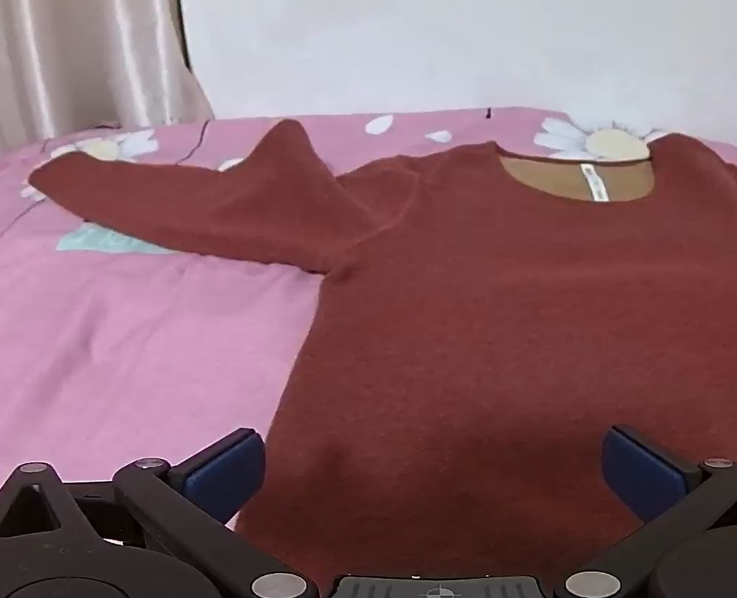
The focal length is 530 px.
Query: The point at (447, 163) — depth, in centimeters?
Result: 44.7 cm
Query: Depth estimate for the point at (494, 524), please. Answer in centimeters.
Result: 17.8 cm
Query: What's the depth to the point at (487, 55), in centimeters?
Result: 51.7 cm
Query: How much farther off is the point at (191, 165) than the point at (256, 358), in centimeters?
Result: 21.3 cm
